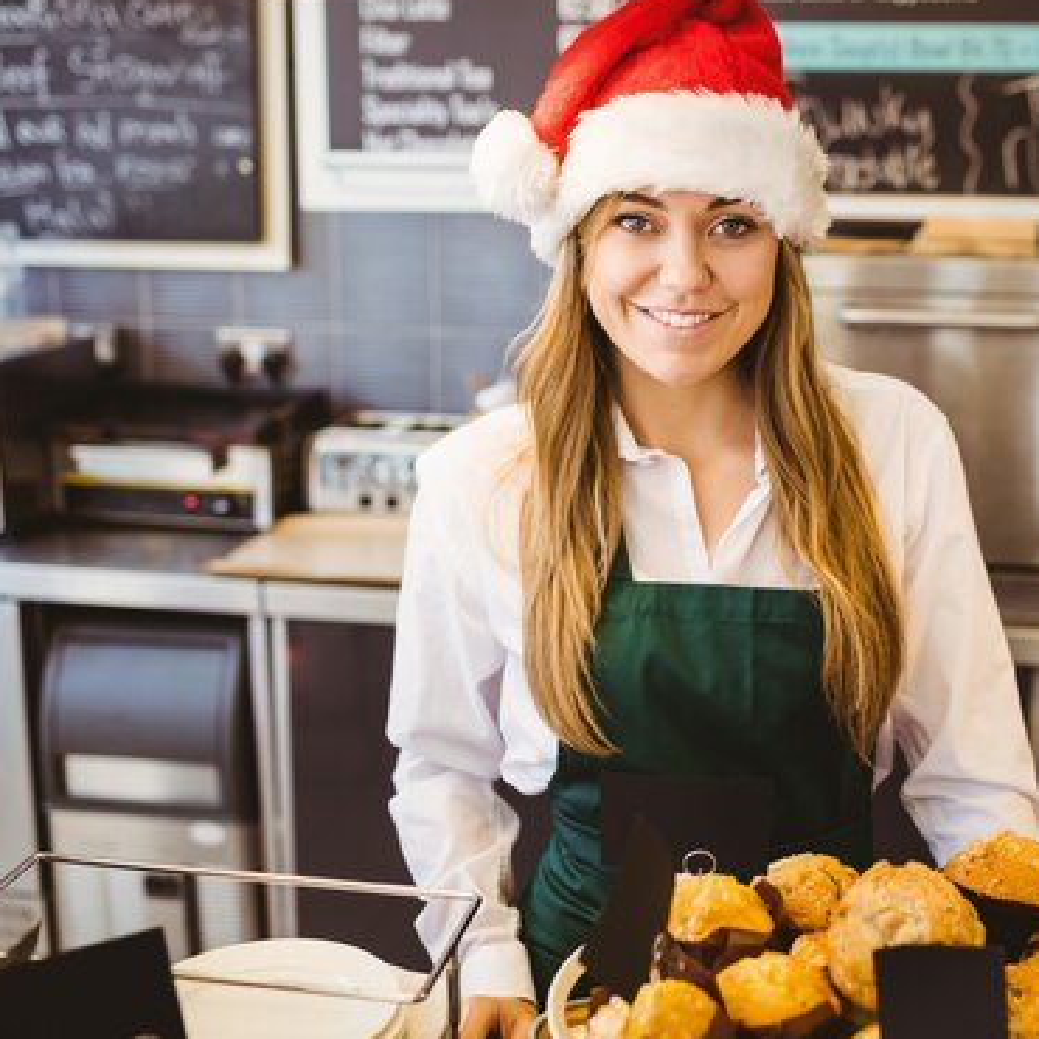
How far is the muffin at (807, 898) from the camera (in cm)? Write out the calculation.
Edges: (827, 854), (783, 927)
True size ~ 5.4 cm
Apparent size = sqrt((827 - 783)**2 + (927 - 854)**2) = 85 px
Focal length ~ 1680 px
Distance = focal length * true size / apparent size = 1680 * 5.4 / 85 = 106.7 cm
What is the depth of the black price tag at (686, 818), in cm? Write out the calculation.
Edges: (600, 820), (773, 828)
True size ~ 14.0 cm
Apparent size = sqrt((773 - 600)**2 + (828 - 820)**2) = 173 px
Distance = focal length * true size / apparent size = 1680 * 14.0 / 173 = 136.0 cm
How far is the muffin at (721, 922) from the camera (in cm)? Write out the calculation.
Edges: (667, 922), (776, 922)
True size ~ 6.5 cm
Apparent size = 776 - 667 = 109 px
Distance = focal length * true size / apparent size = 1680 * 6.5 / 109 = 100.2 cm
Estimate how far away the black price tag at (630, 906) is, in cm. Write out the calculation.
Edges: (656, 829), (608, 993)
True size ~ 10.0 cm
Apparent size = sqrt((656 - 608)**2 + (993 - 829)**2) = 171 px
Distance = focal length * true size / apparent size = 1680 * 10.0 / 171 = 98.2 cm
